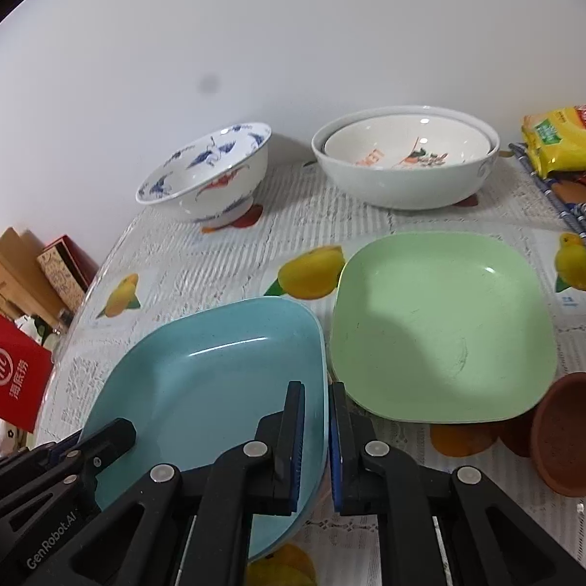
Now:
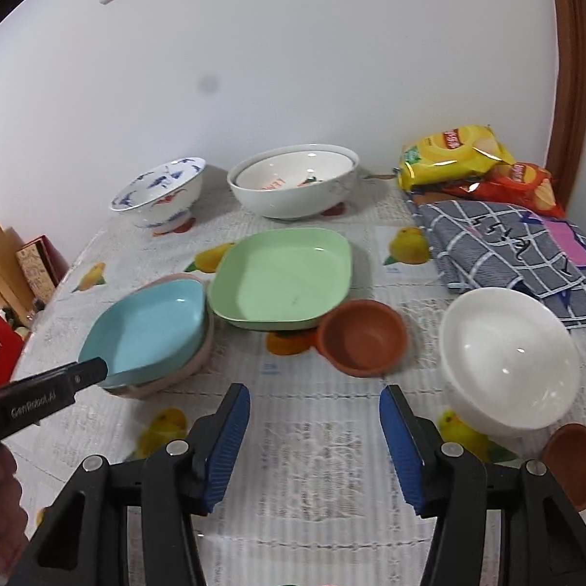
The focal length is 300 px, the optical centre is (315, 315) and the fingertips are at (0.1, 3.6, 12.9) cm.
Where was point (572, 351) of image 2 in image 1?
out of view
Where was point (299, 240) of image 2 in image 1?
[451, 253]
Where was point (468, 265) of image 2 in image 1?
out of view
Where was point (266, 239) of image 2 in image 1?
[395, 248]
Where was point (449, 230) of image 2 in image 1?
out of view
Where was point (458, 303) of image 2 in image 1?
out of view
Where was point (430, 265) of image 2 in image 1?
out of view
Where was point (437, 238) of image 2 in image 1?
out of view
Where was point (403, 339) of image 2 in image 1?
out of view
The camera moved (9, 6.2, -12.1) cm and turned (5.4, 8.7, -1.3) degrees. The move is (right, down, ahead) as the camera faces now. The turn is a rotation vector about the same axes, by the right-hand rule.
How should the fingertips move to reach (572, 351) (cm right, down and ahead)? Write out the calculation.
Match in image 1: out of view, so can't triangulate
Depth ≈ 16.8 cm
Right of the camera ≈ 20.0 cm
Down from the camera ≈ 2.8 cm
From the fingertips = (right, down, depth) − fingertips = (20.0, 2.8, 16.8) − (0.1, 3.6, 12.9) = (19.9, -0.8, 3.9) cm
Between the fingers? no
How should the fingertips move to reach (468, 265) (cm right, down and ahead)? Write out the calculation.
Match in image 1: out of view, so can't triangulate
Depth ≈ 25.8 cm
Right of the camera ≈ 14.7 cm
Down from the camera ≈ -4.8 cm
From the fingertips = (right, down, depth) − fingertips = (14.7, -4.8, 25.8) − (0.1, 3.6, 12.9) = (14.6, -8.4, 12.9) cm
Between the fingers? no
